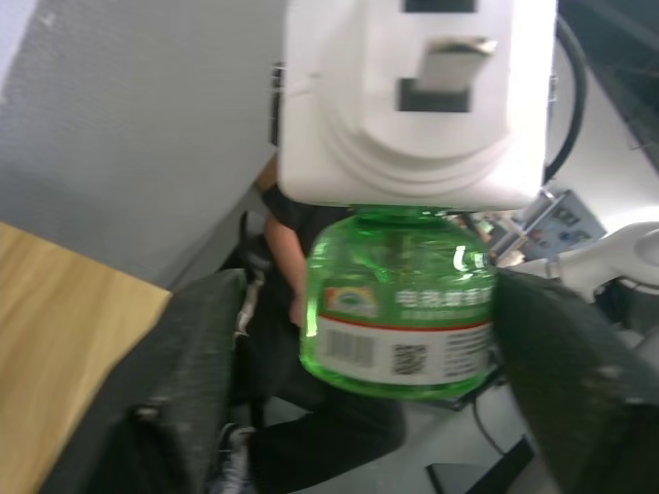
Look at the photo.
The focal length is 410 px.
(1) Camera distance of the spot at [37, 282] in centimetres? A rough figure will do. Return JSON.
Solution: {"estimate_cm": 40}
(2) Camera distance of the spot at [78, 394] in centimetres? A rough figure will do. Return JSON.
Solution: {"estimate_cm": 34}
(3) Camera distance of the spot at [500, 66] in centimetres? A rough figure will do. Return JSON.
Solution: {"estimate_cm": 7}
